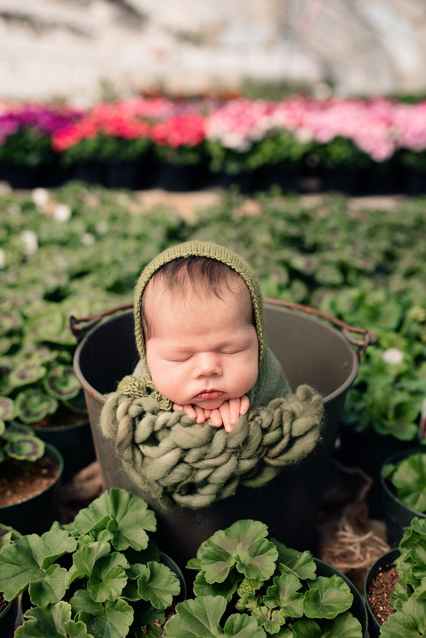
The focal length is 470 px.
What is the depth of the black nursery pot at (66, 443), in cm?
194.4
